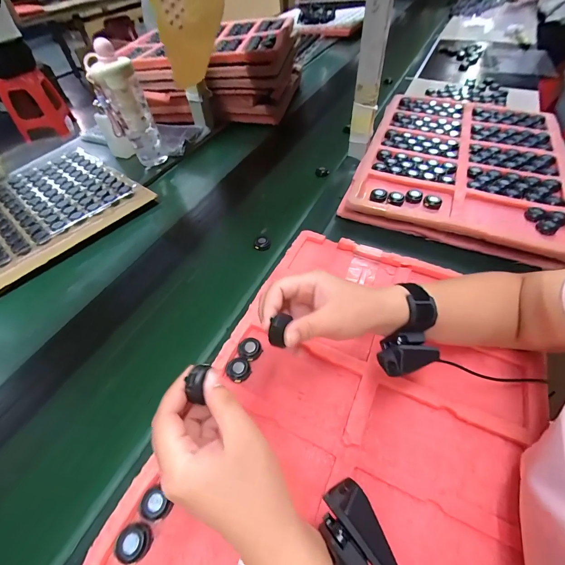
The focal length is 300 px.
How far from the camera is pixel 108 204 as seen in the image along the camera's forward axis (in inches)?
25.25

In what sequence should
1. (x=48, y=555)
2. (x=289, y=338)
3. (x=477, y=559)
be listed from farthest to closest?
1. (x=48, y=555)
2. (x=477, y=559)
3. (x=289, y=338)

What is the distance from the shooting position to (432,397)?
1.147 ft

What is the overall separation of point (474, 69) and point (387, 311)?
4.281 feet

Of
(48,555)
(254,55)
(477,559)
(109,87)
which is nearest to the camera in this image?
(477,559)

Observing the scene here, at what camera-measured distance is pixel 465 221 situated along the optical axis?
1.664ft

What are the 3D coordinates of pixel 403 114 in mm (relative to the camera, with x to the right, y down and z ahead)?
(308, -430, 758)

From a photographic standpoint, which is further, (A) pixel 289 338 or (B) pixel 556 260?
(B) pixel 556 260

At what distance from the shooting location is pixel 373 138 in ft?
2.286

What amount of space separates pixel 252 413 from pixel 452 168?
0.599m

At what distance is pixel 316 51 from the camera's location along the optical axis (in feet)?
4.714

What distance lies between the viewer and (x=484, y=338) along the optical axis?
1.164 feet

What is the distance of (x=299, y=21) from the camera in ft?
5.695

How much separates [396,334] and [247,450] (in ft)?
0.627

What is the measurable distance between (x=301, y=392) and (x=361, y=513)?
15.2 centimetres

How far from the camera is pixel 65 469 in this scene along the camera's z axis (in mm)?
395

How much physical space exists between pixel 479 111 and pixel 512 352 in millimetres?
683

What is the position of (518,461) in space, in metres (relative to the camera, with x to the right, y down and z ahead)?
(0.251, 0.190, 0.316)

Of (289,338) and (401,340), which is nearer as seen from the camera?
(289,338)

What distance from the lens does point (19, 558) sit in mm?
318

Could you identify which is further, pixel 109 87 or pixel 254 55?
pixel 254 55

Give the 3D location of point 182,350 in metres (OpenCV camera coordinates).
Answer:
(-0.186, 0.126, 0.550)

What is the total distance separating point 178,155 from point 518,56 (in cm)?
136.4
